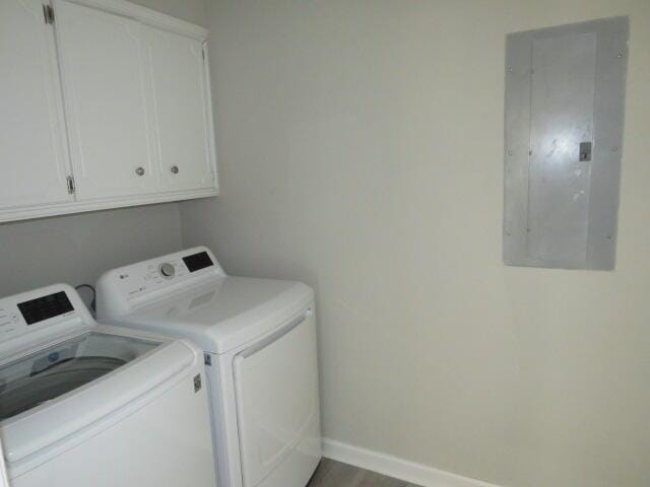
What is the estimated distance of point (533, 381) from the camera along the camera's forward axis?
1.85 metres

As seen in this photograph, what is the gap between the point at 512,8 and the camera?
65.7 inches

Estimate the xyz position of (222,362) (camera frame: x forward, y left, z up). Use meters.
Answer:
(1.55, 0.35, -0.41)

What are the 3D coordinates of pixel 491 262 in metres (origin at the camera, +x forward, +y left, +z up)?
(1.85, -0.67, -0.08)

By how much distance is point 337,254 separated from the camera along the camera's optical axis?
2158 mm

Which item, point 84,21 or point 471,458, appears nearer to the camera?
point 84,21

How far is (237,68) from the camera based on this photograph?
2.24m

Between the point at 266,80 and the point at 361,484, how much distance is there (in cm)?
196

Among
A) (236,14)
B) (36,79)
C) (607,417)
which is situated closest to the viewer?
(36,79)

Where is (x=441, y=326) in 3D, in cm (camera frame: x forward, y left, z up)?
(199, -51, -36)

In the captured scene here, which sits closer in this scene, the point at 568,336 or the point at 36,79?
the point at 36,79

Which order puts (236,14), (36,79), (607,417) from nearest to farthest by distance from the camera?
(36,79) < (607,417) < (236,14)

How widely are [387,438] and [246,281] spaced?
102 centimetres

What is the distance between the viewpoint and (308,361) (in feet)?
6.66

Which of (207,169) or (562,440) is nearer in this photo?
(562,440)

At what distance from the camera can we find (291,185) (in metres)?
2.21

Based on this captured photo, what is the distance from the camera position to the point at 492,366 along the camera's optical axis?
1919 millimetres

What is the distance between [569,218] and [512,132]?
1.26ft

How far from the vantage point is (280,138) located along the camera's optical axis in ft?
7.22

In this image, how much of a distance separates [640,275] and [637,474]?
0.78 metres

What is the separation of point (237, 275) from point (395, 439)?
1.15m

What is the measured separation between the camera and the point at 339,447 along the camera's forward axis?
91.0 inches

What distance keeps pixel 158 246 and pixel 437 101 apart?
5.21ft
